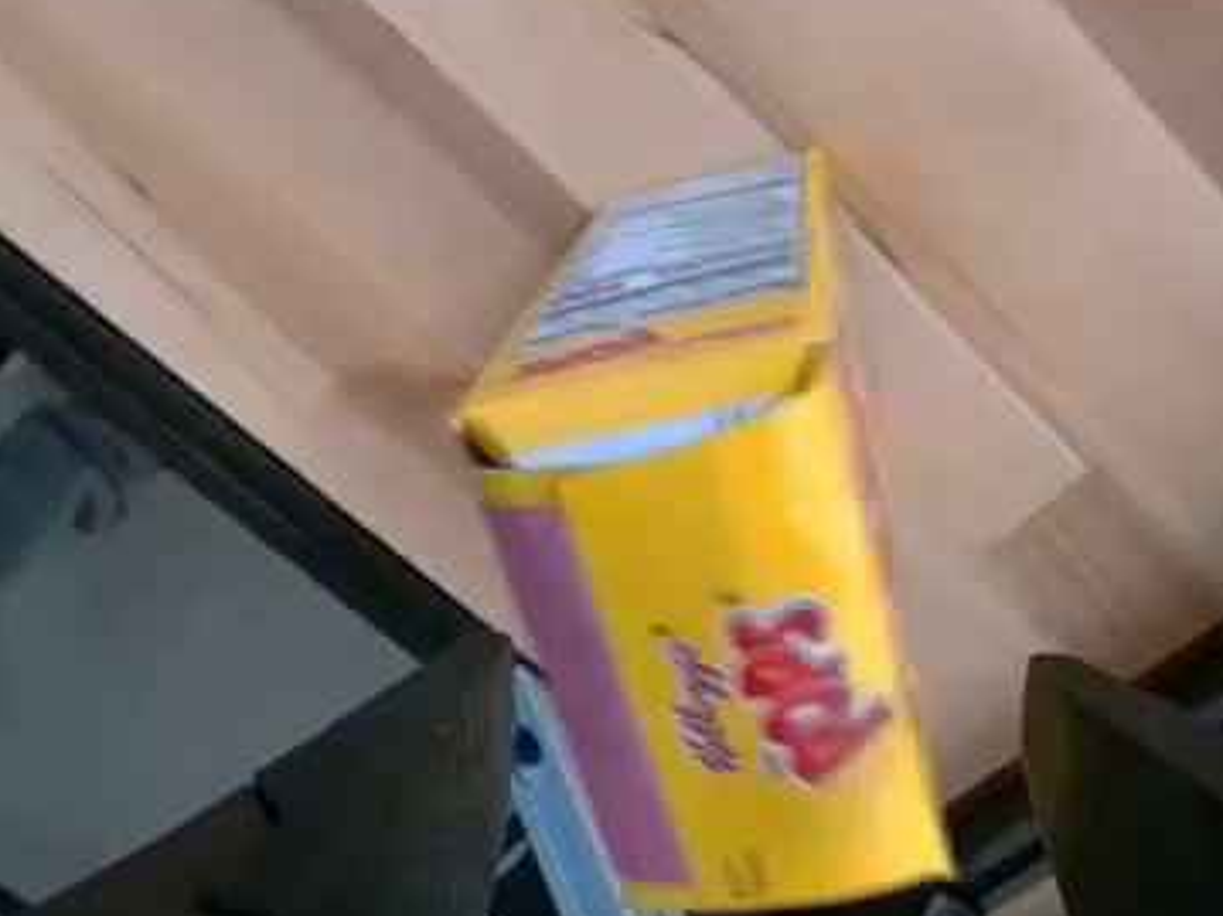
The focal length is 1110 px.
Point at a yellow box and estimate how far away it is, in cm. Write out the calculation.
Position in the image: (717, 549)
Endpoints: (513, 583), (869, 520)
Span in the image = √((869 − 513)² + (583 − 520)²) = 362 px
True span ≈ 3.8 cm
Distance = focal length × true span ÷ span in the image = 1110 × 3.8 ÷ 362 = 11.7 cm
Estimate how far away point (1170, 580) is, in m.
0.245
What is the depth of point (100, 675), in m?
1.338
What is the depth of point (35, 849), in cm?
149.8
